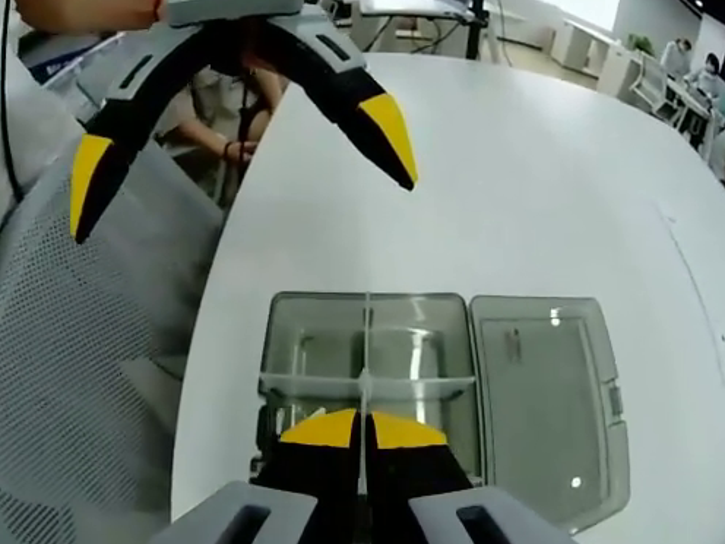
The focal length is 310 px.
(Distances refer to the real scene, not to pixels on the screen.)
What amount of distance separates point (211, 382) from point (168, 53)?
0.695ft

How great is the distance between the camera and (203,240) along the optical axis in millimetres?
264

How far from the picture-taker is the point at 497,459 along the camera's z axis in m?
0.138

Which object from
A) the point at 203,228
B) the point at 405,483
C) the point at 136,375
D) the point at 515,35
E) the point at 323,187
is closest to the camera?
the point at 405,483

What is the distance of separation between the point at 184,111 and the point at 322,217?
0.638 m

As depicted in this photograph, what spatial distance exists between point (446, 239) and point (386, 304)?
10.8cm

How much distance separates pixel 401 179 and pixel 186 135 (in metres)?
0.749

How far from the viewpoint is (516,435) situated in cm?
14.6

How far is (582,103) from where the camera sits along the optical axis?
0.475 m

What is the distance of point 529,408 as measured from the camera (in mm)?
155

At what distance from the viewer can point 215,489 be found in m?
0.151

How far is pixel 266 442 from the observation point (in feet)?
0.459

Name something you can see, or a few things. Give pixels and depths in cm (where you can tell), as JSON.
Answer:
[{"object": "thin clear divider", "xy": [366, 357]}, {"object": "box", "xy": [320, 357], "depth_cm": 20.4}]

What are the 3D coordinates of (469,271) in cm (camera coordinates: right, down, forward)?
(8.7, -0.1, 24.2)

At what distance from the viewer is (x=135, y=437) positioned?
15.8 cm

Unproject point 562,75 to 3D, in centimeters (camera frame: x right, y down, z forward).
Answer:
(245.6, -243.6, 264.9)

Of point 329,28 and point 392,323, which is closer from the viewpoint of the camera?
point 329,28

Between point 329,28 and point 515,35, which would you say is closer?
point 329,28
